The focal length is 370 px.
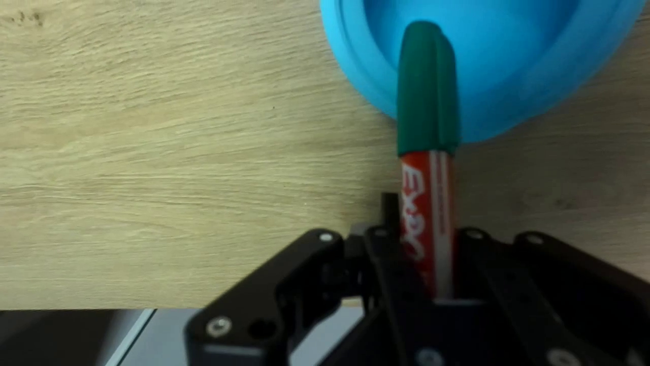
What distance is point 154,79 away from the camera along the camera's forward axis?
0.781 feet

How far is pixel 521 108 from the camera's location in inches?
5.44

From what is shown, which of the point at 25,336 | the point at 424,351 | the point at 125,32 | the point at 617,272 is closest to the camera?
the point at 424,351

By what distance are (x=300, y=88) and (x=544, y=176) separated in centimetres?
16.0

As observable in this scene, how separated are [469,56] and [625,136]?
10.6 cm

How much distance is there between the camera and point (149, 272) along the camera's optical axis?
33.7 centimetres

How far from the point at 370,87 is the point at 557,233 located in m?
0.19

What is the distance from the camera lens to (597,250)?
25.3 cm

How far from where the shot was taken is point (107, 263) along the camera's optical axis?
33.9 centimetres

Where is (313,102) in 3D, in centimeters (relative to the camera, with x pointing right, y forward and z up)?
(-0.9, 23.1, 5.0)

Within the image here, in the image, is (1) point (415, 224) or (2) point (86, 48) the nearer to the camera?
(1) point (415, 224)

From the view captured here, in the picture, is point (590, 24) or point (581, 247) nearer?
point (590, 24)

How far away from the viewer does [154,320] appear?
836 millimetres

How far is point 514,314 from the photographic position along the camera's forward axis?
0.08m

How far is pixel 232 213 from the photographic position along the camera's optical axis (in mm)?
286

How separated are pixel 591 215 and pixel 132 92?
309 mm

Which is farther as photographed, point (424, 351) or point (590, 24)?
point (590, 24)

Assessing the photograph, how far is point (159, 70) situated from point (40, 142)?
0.405ft

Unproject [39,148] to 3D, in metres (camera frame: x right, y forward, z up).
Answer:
(-0.217, 0.281, 0.027)

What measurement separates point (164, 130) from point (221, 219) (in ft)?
0.26

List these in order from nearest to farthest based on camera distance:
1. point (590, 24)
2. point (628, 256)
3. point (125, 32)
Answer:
point (590, 24) → point (125, 32) → point (628, 256)

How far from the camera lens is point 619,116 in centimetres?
20.7

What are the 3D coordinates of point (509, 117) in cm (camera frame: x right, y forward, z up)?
(6.8, 14.0, 2.5)
